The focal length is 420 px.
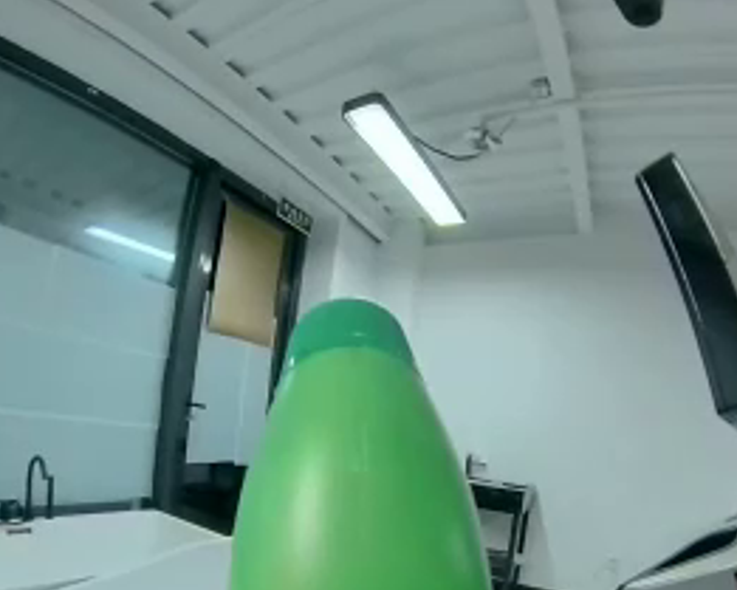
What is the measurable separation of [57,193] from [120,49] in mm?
704

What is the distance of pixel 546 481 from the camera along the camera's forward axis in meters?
2.526

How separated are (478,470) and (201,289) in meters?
2.173

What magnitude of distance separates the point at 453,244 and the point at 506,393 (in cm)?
125.4

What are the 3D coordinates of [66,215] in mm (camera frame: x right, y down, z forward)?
(-1384, -441, 1788)

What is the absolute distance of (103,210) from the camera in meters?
1.962

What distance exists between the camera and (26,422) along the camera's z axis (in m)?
1.460

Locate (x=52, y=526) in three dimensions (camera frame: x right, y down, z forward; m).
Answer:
(-1.291, 0.856, 1.279)

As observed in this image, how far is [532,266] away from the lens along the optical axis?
307.0 centimetres

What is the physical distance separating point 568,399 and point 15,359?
3.092m

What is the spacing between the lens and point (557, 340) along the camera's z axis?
2810 millimetres

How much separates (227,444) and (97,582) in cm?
152.5

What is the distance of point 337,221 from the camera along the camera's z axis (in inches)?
122.73

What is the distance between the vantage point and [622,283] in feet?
8.953

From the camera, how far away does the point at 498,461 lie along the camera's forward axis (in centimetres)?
271.5

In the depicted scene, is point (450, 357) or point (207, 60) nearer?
point (207, 60)

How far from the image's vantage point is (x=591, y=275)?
2.849 m

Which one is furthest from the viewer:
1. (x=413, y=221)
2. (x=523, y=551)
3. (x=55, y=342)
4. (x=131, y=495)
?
(x=413, y=221)

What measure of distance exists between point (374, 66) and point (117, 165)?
1372 millimetres

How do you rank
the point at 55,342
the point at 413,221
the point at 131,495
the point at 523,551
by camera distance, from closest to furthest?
the point at 55,342, the point at 131,495, the point at 523,551, the point at 413,221

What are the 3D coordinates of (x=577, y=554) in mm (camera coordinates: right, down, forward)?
(1402, 1600, 2256)

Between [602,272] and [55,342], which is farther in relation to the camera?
[602,272]
